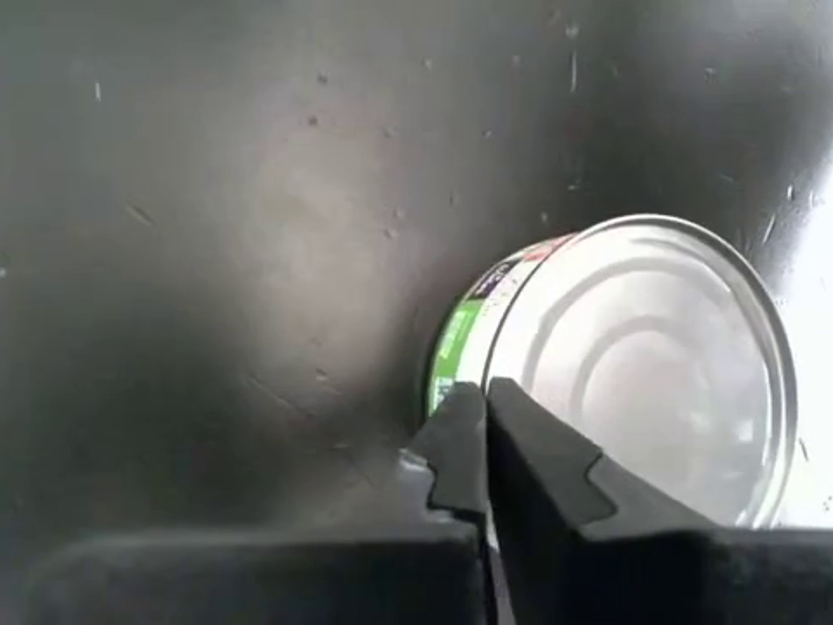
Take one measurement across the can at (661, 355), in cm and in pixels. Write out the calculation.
True size ≈ 8.3 cm
Edges: (474, 284), (795, 407)
Size in the image = √((795 − 474)² + (407 − 284)²) = 344 px
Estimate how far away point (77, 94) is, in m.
0.099
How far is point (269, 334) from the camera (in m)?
0.111
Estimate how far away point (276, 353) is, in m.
0.111
